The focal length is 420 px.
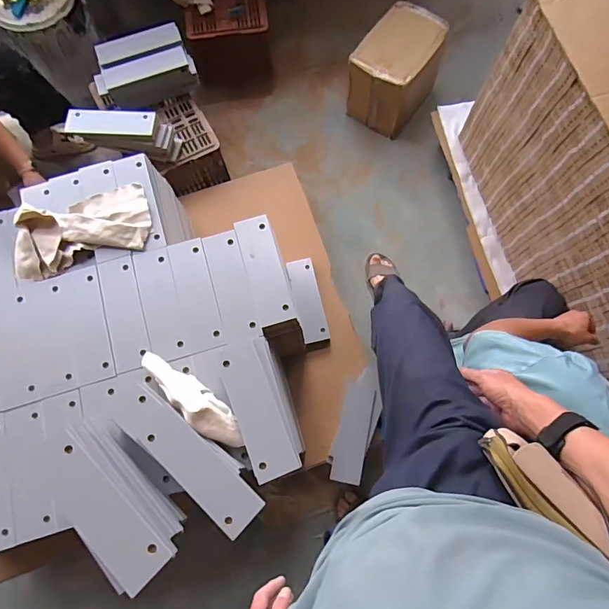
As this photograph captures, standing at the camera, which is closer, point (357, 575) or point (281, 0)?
point (357, 575)

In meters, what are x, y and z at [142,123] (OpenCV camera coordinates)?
(-0.474, -0.530, 1.267)

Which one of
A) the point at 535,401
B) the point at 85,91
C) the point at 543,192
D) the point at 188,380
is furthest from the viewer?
the point at 85,91

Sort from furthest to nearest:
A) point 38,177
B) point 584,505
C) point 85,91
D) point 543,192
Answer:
point 85,91 > point 38,177 > point 543,192 > point 584,505

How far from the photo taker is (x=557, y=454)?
478 millimetres

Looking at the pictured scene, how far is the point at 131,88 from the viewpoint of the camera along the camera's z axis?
1.370 m

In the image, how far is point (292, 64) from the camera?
5.555 ft

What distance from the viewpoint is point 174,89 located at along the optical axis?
1.396 m

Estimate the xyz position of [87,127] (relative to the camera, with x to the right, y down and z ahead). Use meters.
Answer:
(-0.644, -0.526, 1.287)

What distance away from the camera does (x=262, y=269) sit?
0.973m

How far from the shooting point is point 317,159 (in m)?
1.640

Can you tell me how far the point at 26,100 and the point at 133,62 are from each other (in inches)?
14.34

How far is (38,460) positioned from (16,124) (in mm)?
1243

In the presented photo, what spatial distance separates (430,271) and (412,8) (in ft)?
2.821

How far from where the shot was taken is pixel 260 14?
1.491m

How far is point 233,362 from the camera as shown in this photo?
851 mm

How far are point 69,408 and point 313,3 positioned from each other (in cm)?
170.0

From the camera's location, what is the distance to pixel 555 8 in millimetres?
894

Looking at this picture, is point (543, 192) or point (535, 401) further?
point (543, 192)

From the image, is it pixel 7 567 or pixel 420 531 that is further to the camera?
pixel 7 567

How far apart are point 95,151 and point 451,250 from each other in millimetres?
1330

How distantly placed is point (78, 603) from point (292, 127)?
172.6 centimetres

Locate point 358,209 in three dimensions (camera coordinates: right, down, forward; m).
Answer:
(0.188, -0.329, 1.471)
